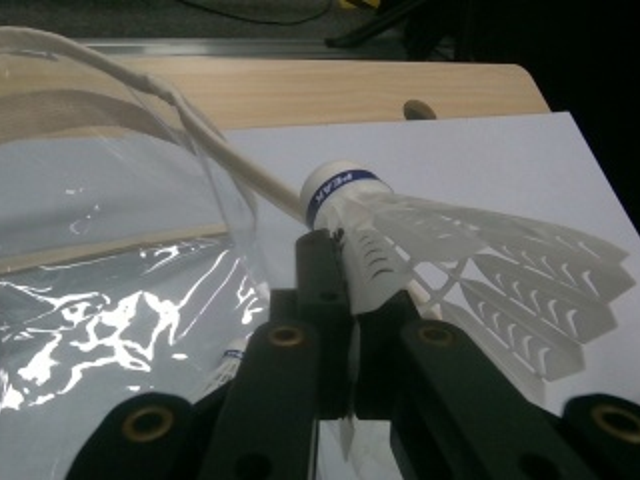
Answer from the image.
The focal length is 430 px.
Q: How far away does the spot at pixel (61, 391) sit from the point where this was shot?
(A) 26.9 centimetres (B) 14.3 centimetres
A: A
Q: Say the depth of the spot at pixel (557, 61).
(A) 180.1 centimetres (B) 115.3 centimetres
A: B
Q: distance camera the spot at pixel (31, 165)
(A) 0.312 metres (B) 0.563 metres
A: A
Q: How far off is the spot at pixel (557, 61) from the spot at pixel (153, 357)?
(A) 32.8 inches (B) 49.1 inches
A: B
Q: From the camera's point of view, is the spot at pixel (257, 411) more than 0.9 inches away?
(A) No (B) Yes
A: B
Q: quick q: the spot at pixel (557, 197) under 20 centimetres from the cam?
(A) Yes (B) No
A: B
